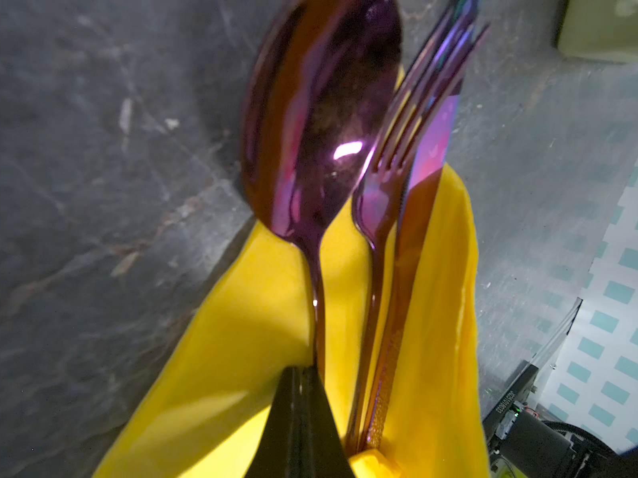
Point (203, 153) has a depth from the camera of 0.056 meters.
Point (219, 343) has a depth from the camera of 0.071 meters.
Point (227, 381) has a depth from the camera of 0.075 meters.
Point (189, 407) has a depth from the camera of 0.071 meters.
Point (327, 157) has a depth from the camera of 0.068 meters.
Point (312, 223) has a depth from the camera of 0.074 meters.
